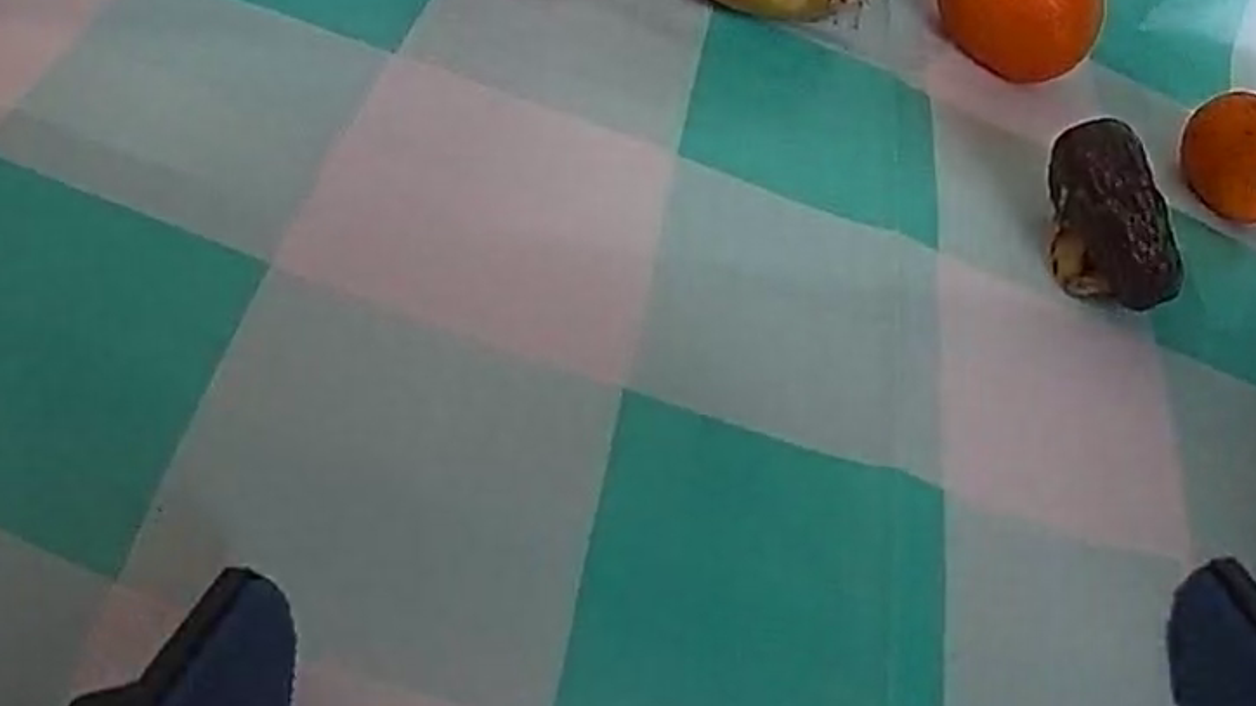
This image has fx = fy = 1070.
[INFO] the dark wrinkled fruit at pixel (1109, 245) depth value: 21 centimeters.
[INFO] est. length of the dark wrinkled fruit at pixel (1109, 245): 4 centimeters.
